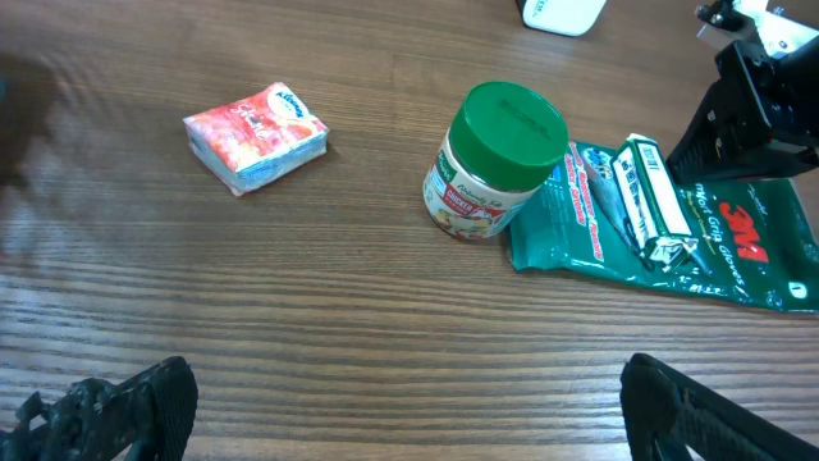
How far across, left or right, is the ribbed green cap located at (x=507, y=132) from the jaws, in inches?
Roughly 2.1 in right.

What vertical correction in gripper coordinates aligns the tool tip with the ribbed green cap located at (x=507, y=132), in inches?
You'd move 0.8 in up.

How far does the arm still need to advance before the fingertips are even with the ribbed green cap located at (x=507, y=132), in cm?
Roughly 16.0 cm ahead of the tips.

